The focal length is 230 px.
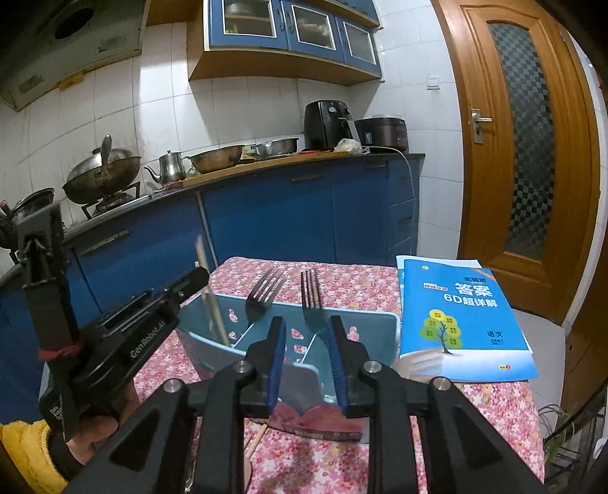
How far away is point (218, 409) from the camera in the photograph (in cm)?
5.5

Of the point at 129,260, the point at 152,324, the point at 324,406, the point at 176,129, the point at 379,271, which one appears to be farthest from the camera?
the point at 176,129

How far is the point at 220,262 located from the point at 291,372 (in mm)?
573

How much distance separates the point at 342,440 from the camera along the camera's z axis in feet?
0.55

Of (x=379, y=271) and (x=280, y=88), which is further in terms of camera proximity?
(x=280, y=88)

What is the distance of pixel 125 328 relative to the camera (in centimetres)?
10.0

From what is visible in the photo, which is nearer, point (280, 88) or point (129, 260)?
point (129, 260)

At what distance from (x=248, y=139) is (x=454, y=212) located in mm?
1231

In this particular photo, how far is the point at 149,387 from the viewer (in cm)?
22.6

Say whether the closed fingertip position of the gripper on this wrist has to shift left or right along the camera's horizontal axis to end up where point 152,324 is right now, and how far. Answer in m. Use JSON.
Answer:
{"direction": "left", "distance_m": 0.091}

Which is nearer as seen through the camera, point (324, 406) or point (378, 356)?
point (324, 406)

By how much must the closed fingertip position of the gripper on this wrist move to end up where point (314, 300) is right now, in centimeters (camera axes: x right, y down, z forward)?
(0.7, -0.7, 6.0)

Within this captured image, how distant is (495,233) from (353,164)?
840 mm

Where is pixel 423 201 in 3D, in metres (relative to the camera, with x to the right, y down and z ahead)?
(0.746, -0.396, 1.299)

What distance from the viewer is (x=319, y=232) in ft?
2.81

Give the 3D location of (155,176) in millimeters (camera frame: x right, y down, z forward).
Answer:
(-631, -369, 788)

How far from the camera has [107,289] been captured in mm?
448

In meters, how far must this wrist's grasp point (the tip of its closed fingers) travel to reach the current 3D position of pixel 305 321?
0.06

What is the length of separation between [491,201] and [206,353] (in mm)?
1302

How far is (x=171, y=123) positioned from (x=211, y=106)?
21.2 cm

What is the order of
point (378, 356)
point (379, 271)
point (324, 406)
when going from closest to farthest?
point (324, 406), point (378, 356), point (379, 271)

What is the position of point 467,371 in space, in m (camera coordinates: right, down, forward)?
(0.182, 0.119, 0.193)

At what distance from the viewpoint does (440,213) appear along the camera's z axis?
1.23m

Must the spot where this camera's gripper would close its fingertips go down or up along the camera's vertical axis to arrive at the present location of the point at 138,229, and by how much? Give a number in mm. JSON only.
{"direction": "up", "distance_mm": 123}

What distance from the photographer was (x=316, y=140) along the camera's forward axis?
40.63 inches

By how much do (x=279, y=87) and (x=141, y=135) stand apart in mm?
787

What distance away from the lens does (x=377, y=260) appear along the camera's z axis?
1.17 meters
